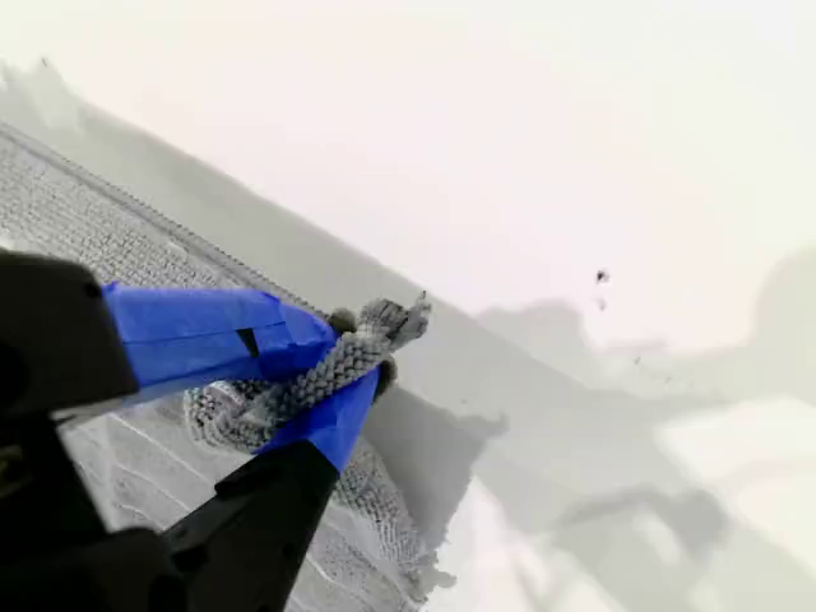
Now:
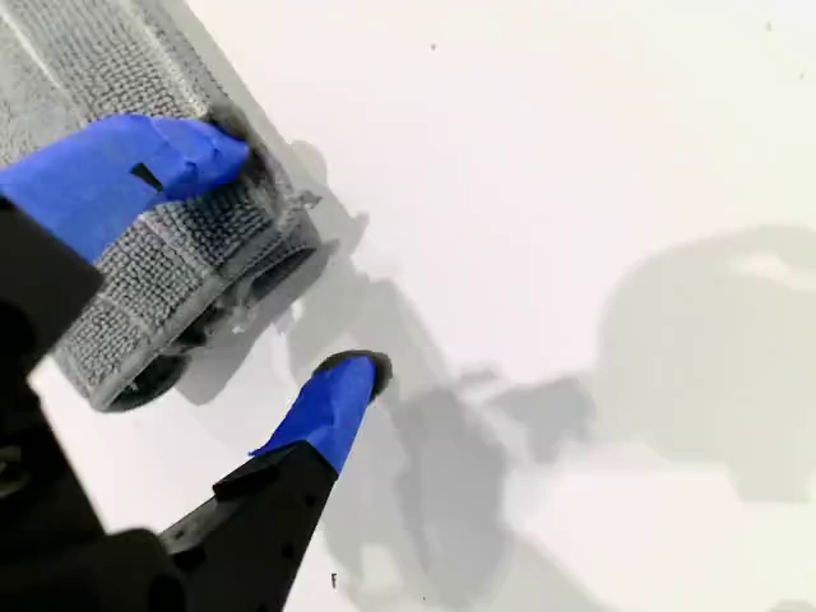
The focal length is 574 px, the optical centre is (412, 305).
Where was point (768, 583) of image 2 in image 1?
out of view
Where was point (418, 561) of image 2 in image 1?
out of view
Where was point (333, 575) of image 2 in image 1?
out of view
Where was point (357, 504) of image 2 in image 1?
out of view
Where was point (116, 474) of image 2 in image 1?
out of view
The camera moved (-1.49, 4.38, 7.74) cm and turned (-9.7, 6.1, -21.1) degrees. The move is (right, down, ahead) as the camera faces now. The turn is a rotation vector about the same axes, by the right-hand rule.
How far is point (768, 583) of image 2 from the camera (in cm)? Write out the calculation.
Same point in image 1: out of view, so can't triangulate
Estimated depth ≈ 13.3 cm
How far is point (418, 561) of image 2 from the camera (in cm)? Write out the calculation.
Same point in image 1: out of view, so can't triangulate
Estimated depth ≈ 17.4 cm
